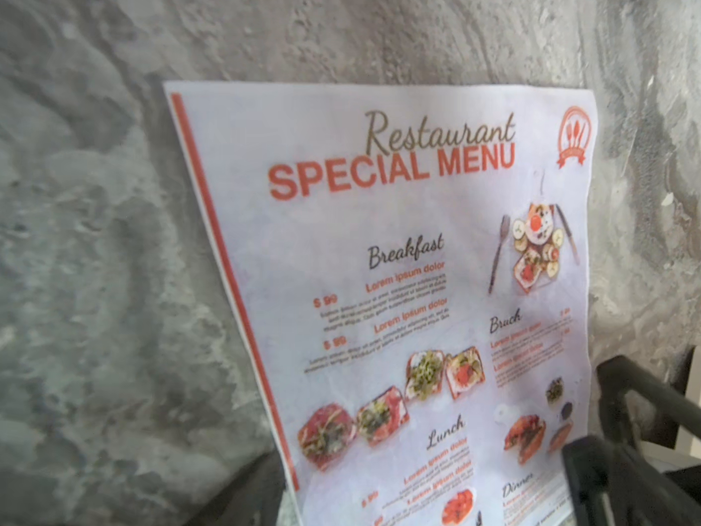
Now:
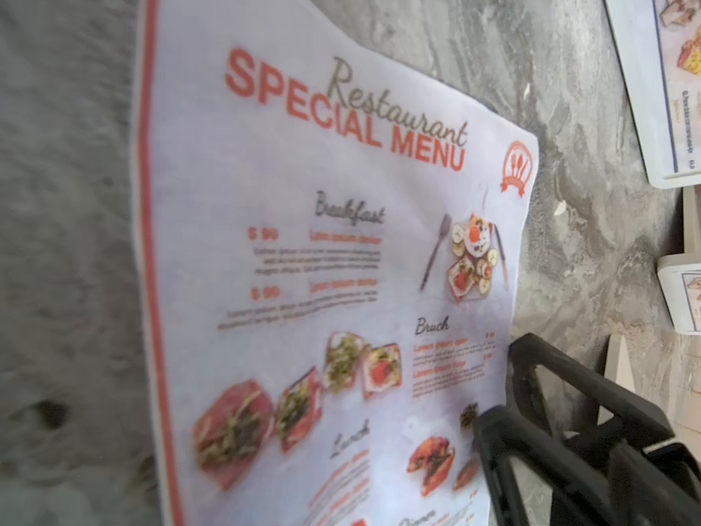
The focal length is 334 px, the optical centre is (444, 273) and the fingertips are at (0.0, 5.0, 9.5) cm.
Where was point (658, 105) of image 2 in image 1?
out of view
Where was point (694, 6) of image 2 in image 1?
out of view
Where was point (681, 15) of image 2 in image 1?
out of view
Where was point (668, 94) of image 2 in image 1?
out of view
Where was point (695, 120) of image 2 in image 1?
out of view
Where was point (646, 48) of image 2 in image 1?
out of view
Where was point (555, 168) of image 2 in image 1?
[667, 159]
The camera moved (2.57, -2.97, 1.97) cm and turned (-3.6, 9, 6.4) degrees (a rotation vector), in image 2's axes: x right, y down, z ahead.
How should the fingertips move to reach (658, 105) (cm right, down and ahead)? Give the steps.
In image 1: out of view, so can't triangulate
Depth by eye ≈ 21.1 cm
Right of the camera ≈ 13.6 cm
Down from the camera ≈ -10.0 cm
From the fingertips = (right, down, depth) - fingertips = (13.6, -10.0, 21.1) - (0.0, 5.0, 9.5) = (13.6, -15.0, 11.6) cm
Would the fingertips close on that exact spot? no
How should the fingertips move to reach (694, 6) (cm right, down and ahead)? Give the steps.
In image 1: out of view, so can't triangulate
Depth by eye ≈ 16.7 cm
Right of the camera ≈ 12.5 cm
Down from the camera ≈ -12.6 cm
From the fingertips = (right, down, depth) - fingertips = (12.5, -12.6, 16.7) - (0.0, 5.0, 9.5) = (12.5, -17.6, 7.2) cm
Would the fingertips close on that exact spot? no
